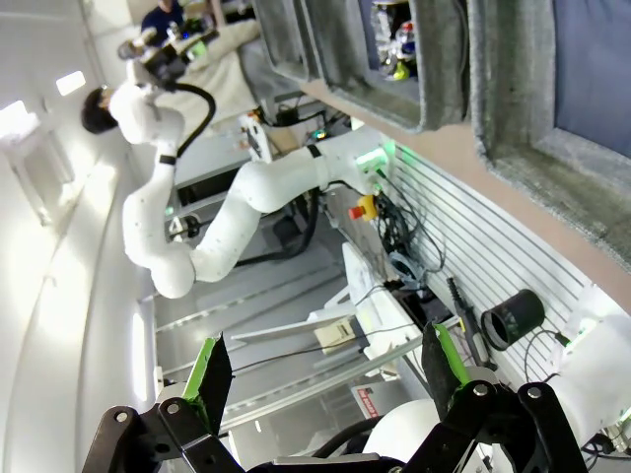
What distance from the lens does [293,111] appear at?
2.333m

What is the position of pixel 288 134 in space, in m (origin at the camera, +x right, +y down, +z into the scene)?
(-0.216, -0.937, 2.938)

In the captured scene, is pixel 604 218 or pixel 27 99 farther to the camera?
pixel 27 99

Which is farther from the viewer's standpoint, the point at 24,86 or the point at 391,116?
the point at 24,86

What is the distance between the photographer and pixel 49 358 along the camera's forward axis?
1650 mm

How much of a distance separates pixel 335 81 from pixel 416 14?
0.299 metres

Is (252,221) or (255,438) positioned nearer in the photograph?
(252,221)

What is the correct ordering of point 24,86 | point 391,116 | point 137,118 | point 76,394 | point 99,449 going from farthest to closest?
point 24,86 > point 76,394 > point 137,118 > point 391,116 > point 99,449

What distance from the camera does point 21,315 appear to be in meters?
1.540

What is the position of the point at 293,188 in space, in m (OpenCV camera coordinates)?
(-0.052, -0.143, 0.898)

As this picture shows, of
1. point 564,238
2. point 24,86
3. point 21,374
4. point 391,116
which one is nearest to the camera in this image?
point 564,238

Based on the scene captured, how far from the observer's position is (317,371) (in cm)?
325.2

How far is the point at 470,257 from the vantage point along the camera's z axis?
742 mm

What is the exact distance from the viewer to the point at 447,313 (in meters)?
0.980

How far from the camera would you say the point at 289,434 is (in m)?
2.598

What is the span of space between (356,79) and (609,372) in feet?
1.948

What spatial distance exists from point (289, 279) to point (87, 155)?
8.689ft

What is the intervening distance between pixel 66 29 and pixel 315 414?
16.823 ft

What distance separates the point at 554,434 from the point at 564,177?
25.4cm

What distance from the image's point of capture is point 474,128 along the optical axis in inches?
10.99

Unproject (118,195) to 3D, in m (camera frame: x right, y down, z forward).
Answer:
(-2.328, -0.595, 3.833)

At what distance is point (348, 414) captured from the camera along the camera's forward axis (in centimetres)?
270.4

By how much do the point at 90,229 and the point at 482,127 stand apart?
340.1cm
